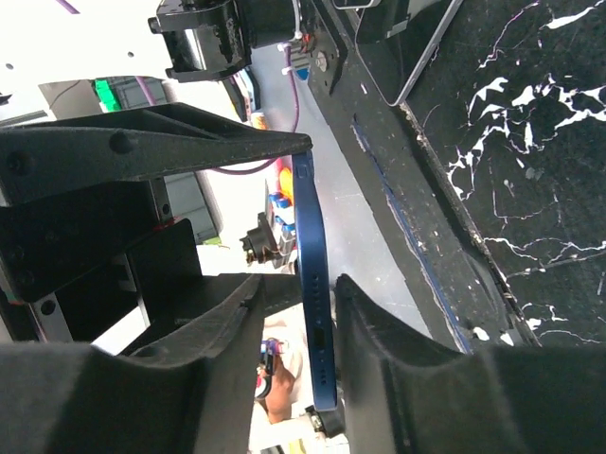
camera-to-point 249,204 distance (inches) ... 56.3
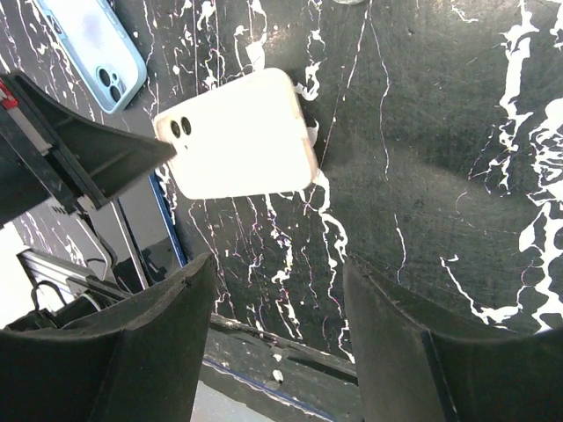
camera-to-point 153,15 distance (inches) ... 10.2
